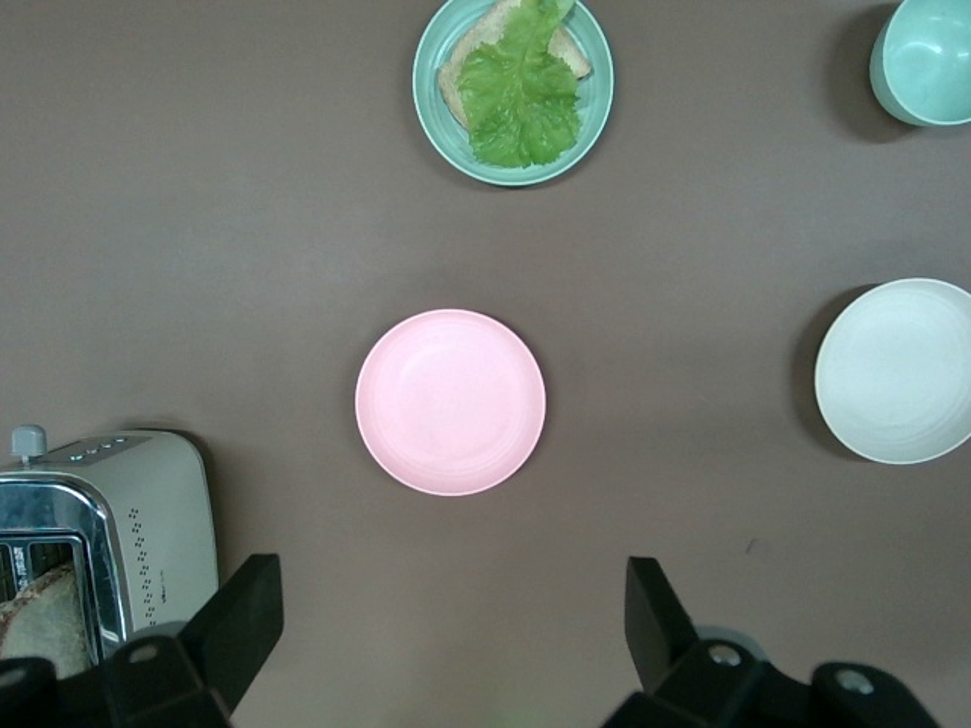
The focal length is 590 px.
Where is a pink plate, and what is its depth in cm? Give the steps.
Position in the image: (449, 382)
Edge pixels: (357, 402), (543, 402)
Size in pixels = 543 - 357 = 186 px
Real size ≈ 19.8 cm
Depth = focal length × real size / size in pixels = 590 × 19.8 / 186 = 62.8 cm
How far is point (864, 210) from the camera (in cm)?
61.6
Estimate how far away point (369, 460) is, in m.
0.650
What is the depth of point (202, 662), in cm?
11.3
